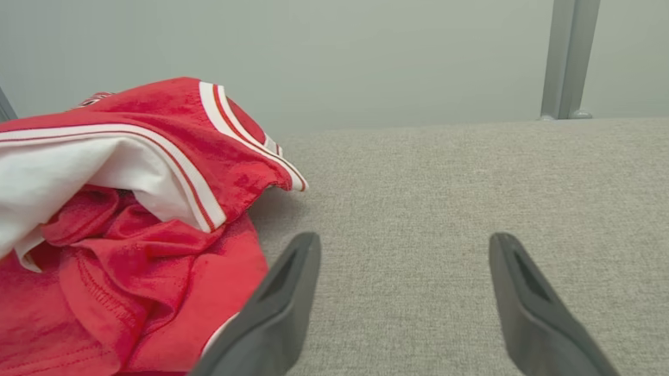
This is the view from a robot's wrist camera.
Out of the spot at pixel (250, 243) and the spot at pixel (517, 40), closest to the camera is the spot at pixel (250, 243).
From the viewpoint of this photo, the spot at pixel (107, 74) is 79.0 cm away.
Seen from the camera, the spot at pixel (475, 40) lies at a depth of 66.0 cm.
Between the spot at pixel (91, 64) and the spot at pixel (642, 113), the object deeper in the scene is the spot at pixel (91, 64).
